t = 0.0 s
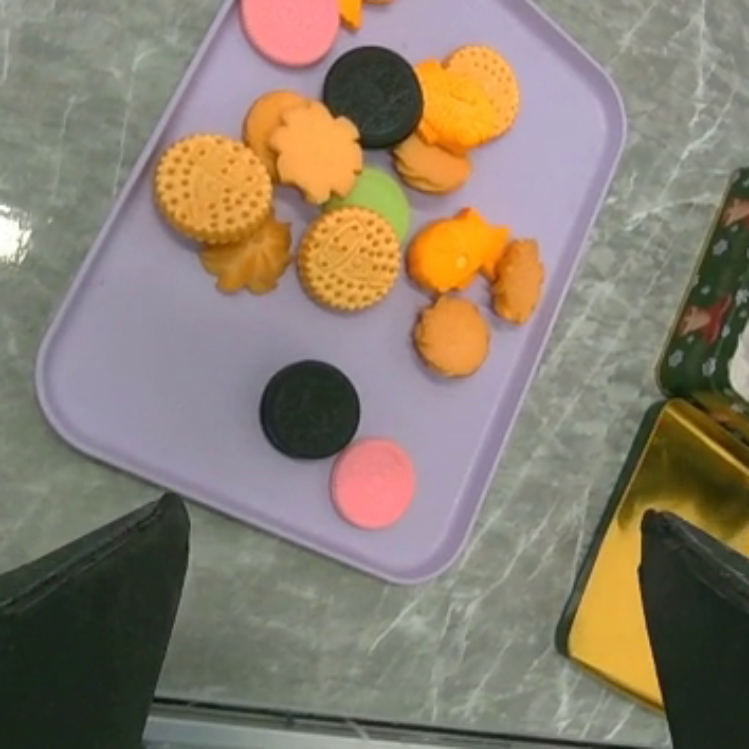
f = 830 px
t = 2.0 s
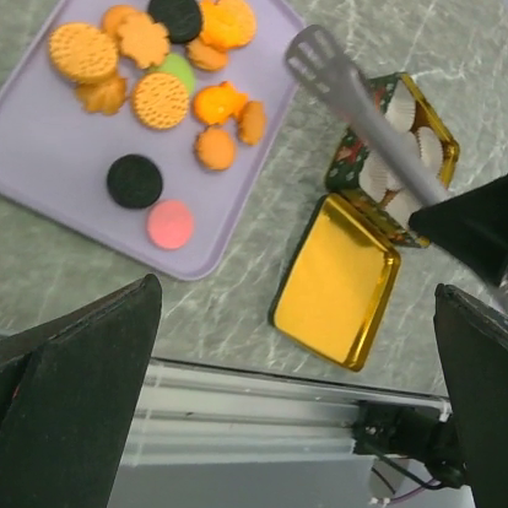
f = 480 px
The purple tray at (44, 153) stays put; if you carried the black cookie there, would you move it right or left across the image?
Left
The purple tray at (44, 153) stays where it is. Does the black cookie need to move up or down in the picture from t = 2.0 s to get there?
Down
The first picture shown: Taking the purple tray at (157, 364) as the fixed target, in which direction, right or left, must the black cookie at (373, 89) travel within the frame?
Left
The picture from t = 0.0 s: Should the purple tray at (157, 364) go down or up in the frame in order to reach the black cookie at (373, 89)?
Up
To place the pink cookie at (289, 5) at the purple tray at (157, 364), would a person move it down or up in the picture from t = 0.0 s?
Down
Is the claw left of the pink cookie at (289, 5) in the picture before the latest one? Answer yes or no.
No
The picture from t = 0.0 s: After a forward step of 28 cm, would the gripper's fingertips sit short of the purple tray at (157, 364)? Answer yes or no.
No
